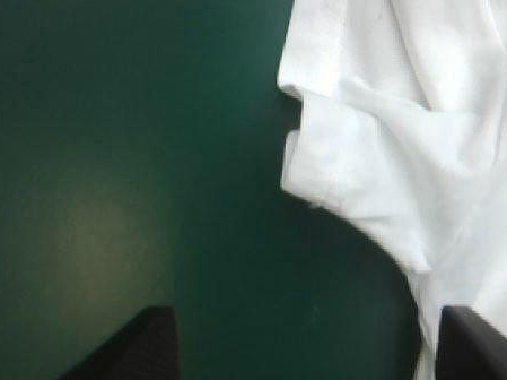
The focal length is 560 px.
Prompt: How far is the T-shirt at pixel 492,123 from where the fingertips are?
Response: About 0.150m.

